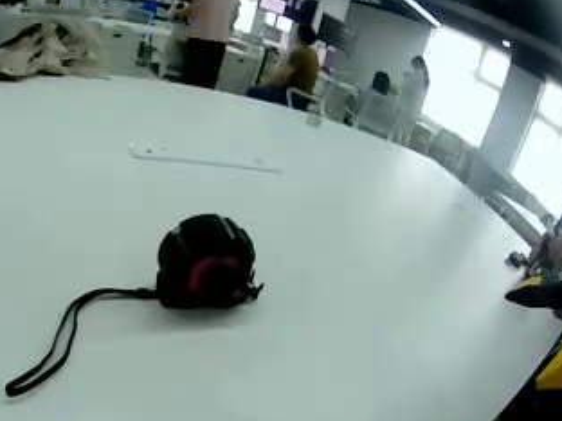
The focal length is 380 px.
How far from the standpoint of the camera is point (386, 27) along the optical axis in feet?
20.142

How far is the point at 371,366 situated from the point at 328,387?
7.7cm

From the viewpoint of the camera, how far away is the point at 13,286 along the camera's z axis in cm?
27.1

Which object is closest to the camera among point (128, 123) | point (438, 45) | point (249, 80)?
point (128, 123)

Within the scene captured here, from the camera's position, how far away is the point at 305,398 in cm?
31.4

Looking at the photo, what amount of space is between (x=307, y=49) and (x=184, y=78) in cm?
111.2

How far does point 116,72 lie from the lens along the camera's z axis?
9.316 ft

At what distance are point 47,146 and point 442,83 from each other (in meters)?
5.938

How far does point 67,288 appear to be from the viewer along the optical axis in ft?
0.983

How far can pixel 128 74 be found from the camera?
2.930m

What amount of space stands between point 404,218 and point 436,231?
0.396 ft

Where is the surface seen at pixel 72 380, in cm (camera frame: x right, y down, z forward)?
(-14.7, 12.5, 22.9)

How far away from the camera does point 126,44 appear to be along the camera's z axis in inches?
110.72

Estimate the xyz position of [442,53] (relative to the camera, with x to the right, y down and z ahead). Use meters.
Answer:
(2.744, -2.470, 5.353)

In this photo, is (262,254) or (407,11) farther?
(407,11)

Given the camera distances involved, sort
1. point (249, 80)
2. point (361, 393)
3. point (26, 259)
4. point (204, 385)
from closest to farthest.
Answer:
point (204, 385) → point (26, 259) → point (361, 393) → point (249, 80)

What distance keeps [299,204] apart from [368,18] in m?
6.952

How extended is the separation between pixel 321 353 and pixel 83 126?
559mm

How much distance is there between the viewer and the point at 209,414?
260 millimetres

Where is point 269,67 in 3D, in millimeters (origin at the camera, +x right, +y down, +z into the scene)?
(-34, -1397, 3604)

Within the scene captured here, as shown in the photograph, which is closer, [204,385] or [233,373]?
[204,385]

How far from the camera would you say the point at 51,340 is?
247 millimetres

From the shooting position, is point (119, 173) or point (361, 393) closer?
point (361, 393)
